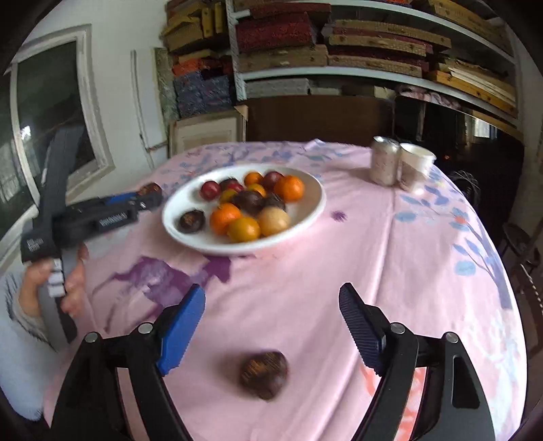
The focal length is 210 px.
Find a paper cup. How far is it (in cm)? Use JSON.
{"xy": [417, 159], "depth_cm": 29.4}
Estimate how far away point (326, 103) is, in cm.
96.0
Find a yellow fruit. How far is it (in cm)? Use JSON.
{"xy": [274, 221], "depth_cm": 25.2}
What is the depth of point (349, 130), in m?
0.992
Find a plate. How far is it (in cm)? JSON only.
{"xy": [182, 206], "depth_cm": 33.9}
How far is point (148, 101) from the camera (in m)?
1.095
